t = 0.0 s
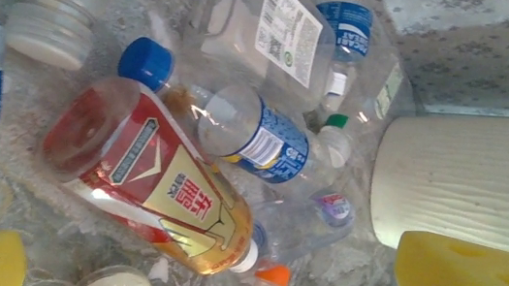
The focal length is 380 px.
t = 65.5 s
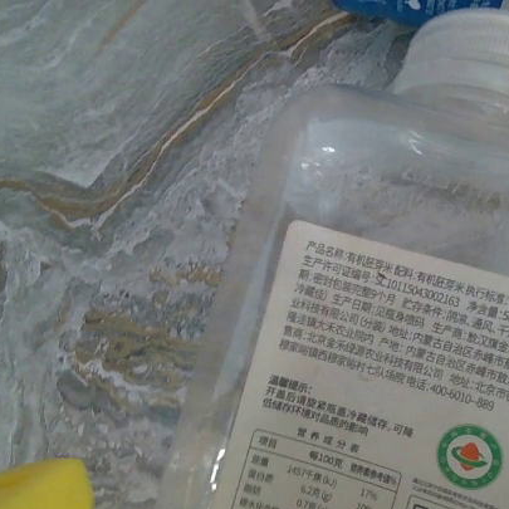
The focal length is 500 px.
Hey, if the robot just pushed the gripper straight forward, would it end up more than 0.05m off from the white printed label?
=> nope
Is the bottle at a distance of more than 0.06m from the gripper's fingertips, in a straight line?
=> nope
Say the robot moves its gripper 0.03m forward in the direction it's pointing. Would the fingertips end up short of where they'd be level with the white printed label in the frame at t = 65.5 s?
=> nope
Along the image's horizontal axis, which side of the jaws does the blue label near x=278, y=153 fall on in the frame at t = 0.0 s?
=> right
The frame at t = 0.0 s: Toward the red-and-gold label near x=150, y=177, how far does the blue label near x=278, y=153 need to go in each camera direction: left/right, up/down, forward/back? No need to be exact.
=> 0.08m left, 0.00m down and 0.10m back
